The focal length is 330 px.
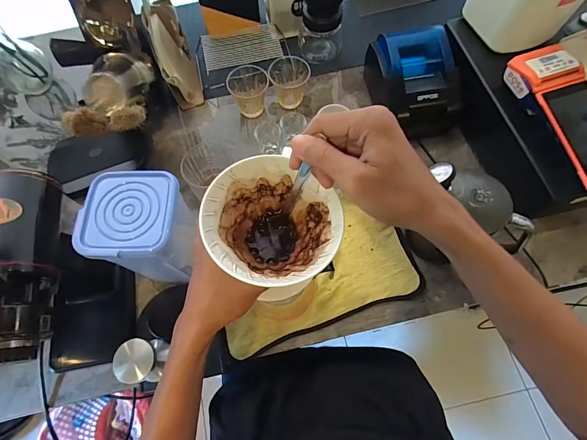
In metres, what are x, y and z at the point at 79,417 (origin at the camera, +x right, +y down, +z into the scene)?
(-0.731, 0.674, 1.094)

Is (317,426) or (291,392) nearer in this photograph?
(317,426)

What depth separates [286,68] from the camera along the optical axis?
2.089 feet

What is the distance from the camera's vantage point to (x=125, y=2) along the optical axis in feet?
1.893

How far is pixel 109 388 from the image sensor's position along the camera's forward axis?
479 millimetres

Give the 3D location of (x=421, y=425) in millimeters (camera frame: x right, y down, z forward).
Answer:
(134, 216, 357)

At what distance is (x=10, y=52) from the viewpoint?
60.6 centimetres

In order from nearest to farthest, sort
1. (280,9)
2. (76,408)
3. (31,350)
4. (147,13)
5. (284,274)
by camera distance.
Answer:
(284,274) → (31,350) → (147,13) → (280,9) → (76,408)

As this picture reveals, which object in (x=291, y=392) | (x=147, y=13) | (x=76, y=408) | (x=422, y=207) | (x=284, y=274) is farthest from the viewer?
(x=76, y=408)

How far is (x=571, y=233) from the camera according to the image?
55.7cm

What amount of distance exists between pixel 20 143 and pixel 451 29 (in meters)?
0.995

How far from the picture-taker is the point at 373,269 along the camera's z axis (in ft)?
1.757

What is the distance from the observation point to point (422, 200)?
23.4 centimetres

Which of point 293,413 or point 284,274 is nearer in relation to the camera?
point 284,274

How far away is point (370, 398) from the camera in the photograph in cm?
41.5

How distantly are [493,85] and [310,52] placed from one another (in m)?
0.359

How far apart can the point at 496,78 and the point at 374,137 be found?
0.434m

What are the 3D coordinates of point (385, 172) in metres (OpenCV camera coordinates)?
(0.063, -0.032, 0.232)

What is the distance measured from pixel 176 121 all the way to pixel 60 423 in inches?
41.89

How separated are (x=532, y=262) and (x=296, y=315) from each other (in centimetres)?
37.1

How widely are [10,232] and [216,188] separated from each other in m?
0.271

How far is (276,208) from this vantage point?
0.318 metres
